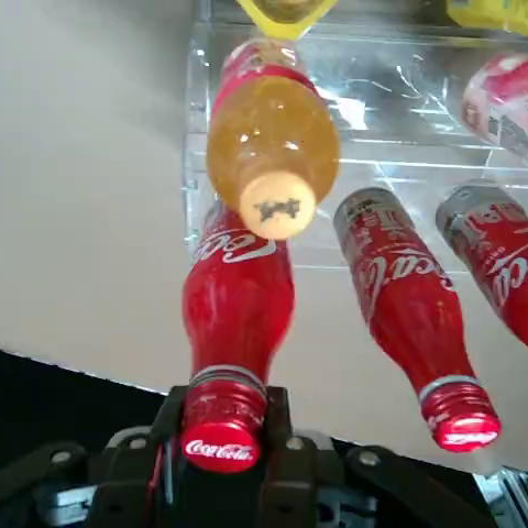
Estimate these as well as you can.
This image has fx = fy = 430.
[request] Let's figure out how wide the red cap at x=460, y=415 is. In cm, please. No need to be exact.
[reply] 3 centimeters.
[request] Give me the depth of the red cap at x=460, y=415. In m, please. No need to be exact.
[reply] 0.17 meters.
